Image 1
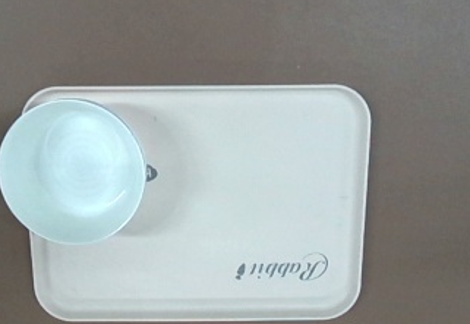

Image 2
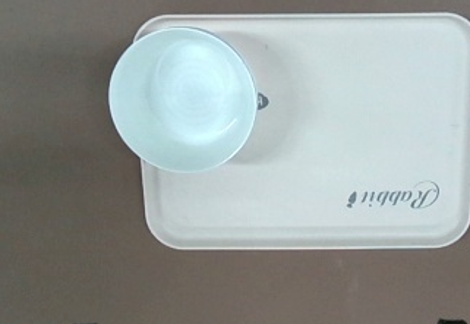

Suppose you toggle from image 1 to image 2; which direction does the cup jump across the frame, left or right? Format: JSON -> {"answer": "right"}
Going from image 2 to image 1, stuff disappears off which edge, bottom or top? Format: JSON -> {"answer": "bottom"}
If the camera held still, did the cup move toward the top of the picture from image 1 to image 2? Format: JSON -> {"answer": "yes"}
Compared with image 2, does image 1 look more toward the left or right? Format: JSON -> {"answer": "right"}
